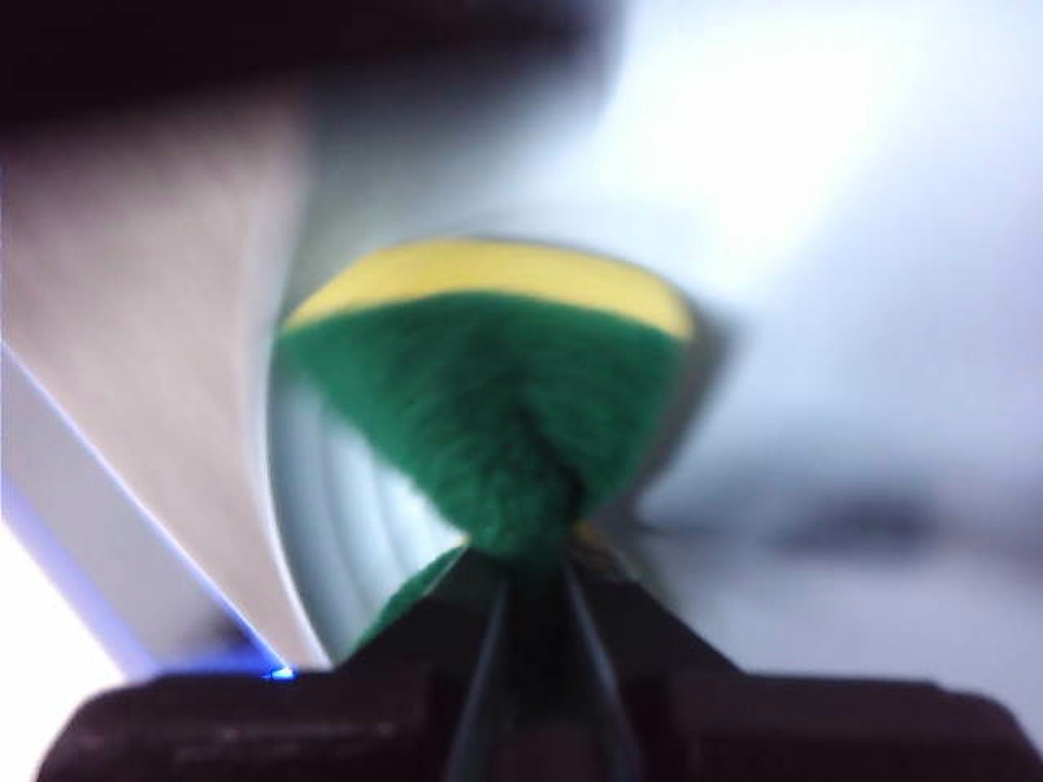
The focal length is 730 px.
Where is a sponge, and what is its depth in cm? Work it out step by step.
Location: (509, 370)
Edge pixels: (396, 466), (601, 258)
Apparent size = √((601 − 396)² + (466 − 258)²) = 292 px
Real size ≈ 5.7 cm
Distance = focal length × real size ÷ apparent size = 730 × 5.7 ÷ 292 = 14.2 cm
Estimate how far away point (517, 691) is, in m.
0.112
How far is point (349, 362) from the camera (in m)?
0.145
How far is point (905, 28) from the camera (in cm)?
11.1
